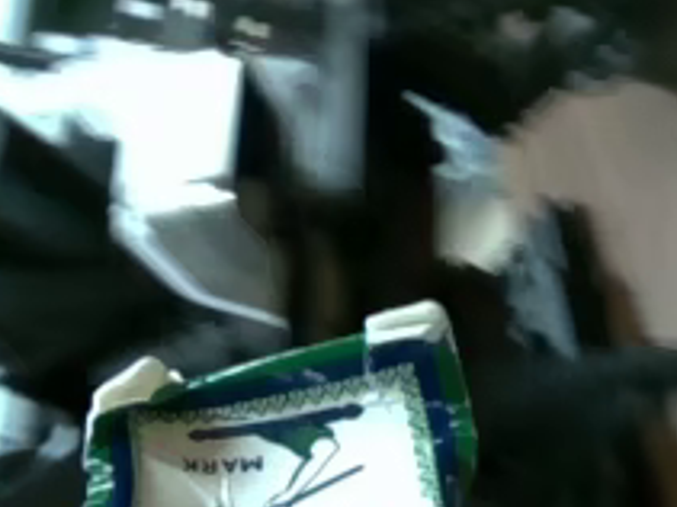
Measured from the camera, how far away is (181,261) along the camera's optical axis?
0.254 m

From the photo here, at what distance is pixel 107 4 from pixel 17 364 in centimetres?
13.1

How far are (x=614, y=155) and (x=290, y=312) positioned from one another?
0.885 ft

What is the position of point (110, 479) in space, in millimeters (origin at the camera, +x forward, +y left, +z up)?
(69, 15, -15)

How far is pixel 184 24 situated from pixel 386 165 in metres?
0.126

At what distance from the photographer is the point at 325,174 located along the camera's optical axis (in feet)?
0.928

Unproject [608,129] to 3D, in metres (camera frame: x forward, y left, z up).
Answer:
(0.511, -0.130, 0.059)

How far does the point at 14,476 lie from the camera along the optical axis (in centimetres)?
35.7

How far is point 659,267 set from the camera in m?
0.446

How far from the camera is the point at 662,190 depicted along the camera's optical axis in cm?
45.6

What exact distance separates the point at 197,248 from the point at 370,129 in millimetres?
68

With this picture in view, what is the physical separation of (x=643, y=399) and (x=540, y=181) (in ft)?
1.104

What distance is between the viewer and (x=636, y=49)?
42.4cm

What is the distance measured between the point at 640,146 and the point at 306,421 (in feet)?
1.430

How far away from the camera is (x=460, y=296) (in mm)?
302

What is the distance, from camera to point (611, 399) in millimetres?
240

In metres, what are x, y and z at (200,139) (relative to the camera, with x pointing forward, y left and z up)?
(0.238, 0.032, 0.026)

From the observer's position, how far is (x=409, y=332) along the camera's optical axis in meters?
0.075
